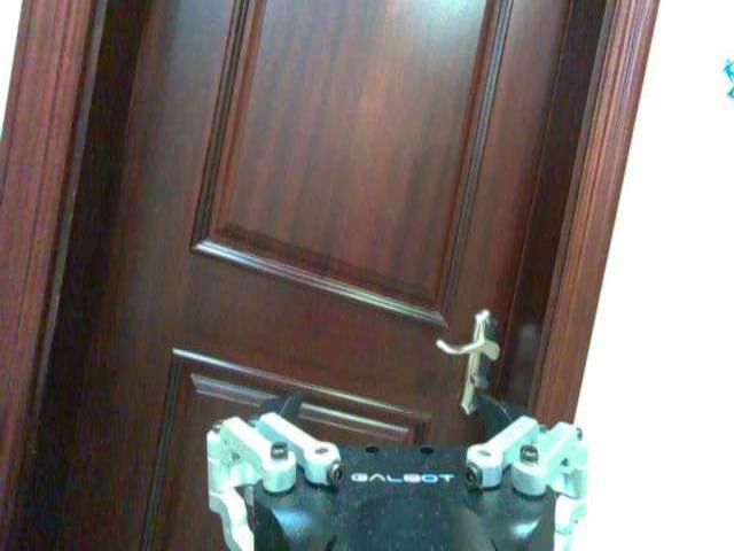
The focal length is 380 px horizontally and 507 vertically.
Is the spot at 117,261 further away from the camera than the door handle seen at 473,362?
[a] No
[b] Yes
a
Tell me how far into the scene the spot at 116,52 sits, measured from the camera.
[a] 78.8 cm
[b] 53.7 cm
b
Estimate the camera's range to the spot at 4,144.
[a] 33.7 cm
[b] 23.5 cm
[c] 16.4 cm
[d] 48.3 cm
d
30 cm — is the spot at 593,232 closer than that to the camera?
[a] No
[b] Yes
a
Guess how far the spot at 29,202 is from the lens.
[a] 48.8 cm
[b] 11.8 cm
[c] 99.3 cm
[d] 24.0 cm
a
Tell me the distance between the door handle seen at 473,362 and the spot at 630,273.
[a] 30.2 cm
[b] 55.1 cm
a
